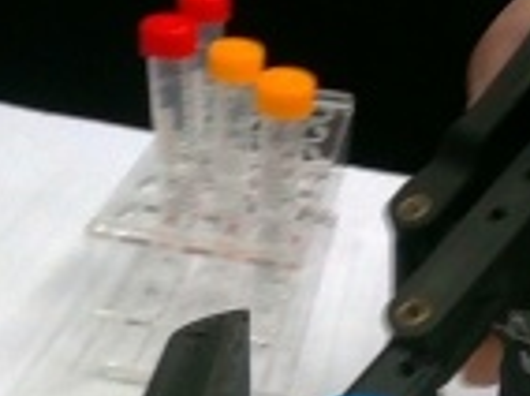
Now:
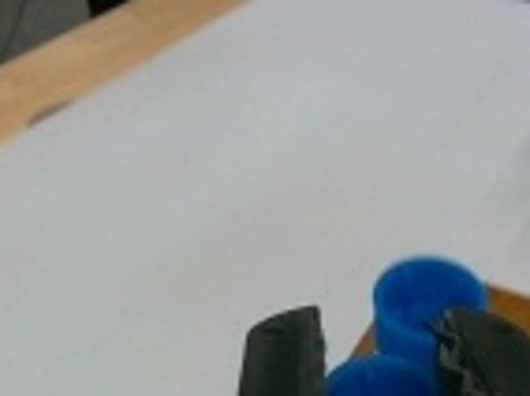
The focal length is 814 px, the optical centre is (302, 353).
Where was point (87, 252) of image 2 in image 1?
out of view
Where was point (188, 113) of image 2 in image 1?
out of view
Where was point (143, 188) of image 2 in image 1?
out of view
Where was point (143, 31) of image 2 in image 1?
out of view
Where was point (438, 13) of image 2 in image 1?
out of view
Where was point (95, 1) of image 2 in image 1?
out of view
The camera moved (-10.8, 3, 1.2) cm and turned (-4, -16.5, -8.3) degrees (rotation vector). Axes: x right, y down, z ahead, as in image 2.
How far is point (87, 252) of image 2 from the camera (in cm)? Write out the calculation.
Match in image 1: out of view, so can't triangulate
Depth ≈ 32.4 cm
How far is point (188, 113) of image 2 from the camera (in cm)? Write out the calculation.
Match in image 1: out of view, so can't triangulate
Depth ≈ 40.8 cm
